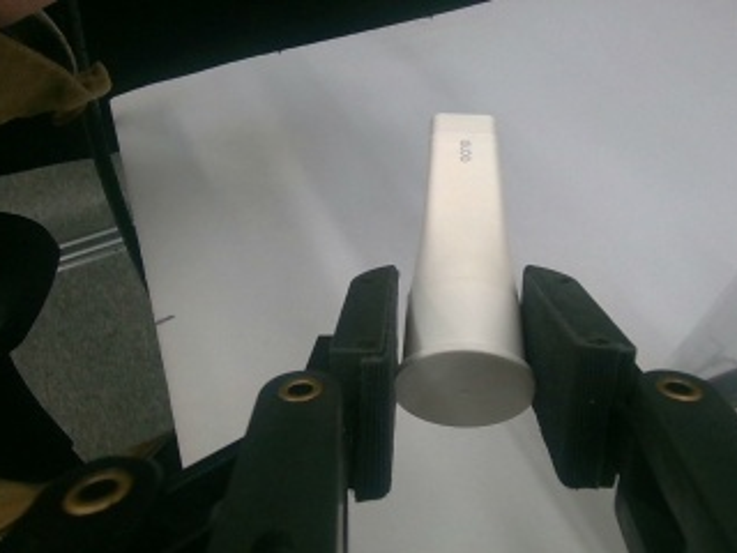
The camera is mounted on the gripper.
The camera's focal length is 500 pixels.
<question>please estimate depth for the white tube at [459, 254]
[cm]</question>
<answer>I'd estimate 9.5 centimetres.</answer>
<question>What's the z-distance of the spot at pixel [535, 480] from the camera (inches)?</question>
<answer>7.5 inches from the camera.</answer>
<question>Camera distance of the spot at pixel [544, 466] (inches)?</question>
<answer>7.6 inches or so.</answer>
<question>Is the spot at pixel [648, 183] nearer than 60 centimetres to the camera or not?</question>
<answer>yes</answer>
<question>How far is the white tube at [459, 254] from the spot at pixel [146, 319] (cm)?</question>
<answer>roughly 107.9 centimetres</answer>
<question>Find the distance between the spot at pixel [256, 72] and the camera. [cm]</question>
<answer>About 36.9 centimetres from the camera.</answer>
